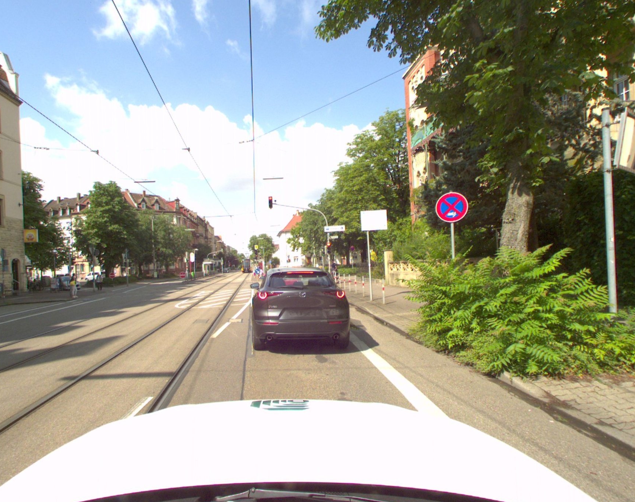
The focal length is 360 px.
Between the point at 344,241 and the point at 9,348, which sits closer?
the point at 9,348

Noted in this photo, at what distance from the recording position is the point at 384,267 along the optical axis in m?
22.5

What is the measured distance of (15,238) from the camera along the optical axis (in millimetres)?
24960

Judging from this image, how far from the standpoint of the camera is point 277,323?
603 centimetres

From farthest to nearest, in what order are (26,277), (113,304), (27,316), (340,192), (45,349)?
(340,192) > (26,277) > (113,304) > (27,316) > (45,349)

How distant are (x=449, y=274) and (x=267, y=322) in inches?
132

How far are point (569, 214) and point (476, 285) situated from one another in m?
3.72

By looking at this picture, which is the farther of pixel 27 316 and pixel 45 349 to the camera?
pixel 27 316

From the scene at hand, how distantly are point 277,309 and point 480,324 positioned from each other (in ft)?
10.6

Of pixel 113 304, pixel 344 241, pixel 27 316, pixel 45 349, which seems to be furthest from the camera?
pixel 344 241

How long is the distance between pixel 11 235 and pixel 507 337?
32.3m

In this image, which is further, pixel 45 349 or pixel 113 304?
pixel 113 304

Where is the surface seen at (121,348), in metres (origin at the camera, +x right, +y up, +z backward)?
(-3.89, -1.90, -6.57)

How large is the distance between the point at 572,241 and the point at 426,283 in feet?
13.7

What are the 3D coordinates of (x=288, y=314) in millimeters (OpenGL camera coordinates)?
(-534, -1085, -6086)

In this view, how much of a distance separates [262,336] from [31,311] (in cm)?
1696

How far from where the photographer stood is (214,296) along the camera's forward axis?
18.8 m

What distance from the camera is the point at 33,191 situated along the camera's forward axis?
129 ft

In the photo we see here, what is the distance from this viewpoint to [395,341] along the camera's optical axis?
24.3 ft

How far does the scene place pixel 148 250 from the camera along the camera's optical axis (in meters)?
54.3

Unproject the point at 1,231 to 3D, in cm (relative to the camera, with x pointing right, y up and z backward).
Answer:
(-2301, 139, -2345)

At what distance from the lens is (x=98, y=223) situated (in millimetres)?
41069

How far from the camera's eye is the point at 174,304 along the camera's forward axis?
599 inches
